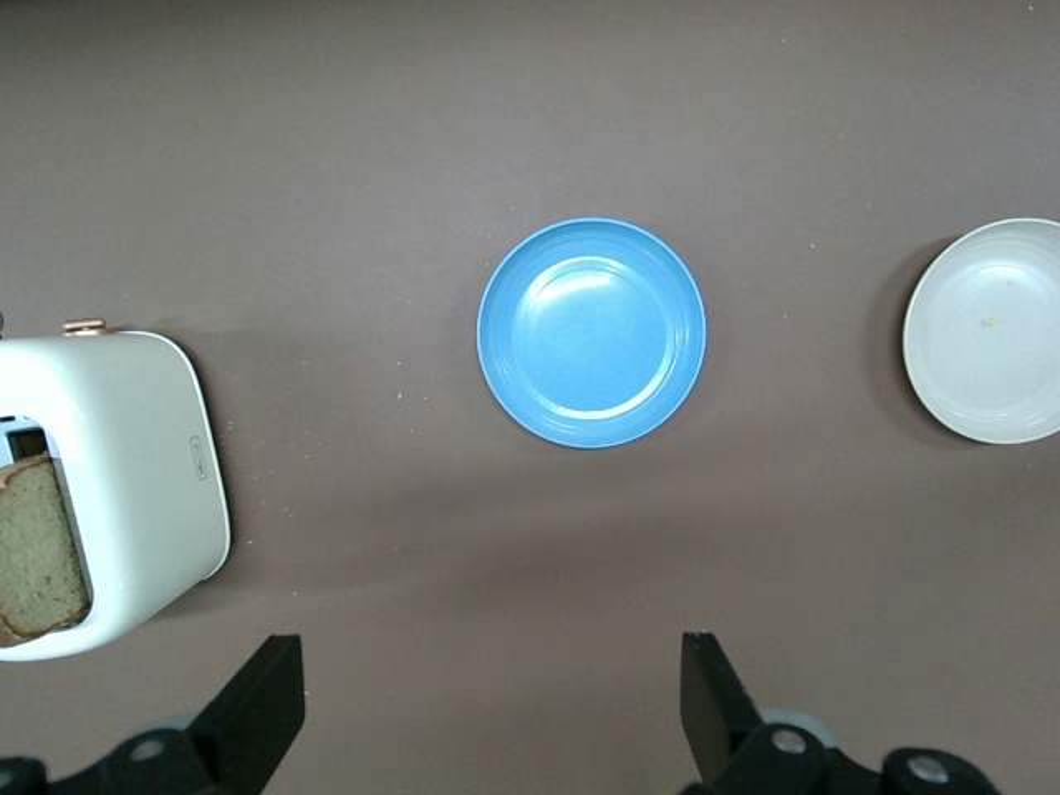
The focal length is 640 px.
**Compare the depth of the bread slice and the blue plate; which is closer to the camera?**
The bread slice

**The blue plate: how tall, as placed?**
~0.019 m

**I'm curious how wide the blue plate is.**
~0.197 m

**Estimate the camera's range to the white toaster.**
~0.458 m

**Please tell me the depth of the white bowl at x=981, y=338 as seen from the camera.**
~0.574 m

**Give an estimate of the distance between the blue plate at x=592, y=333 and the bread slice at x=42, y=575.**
~0.437 m

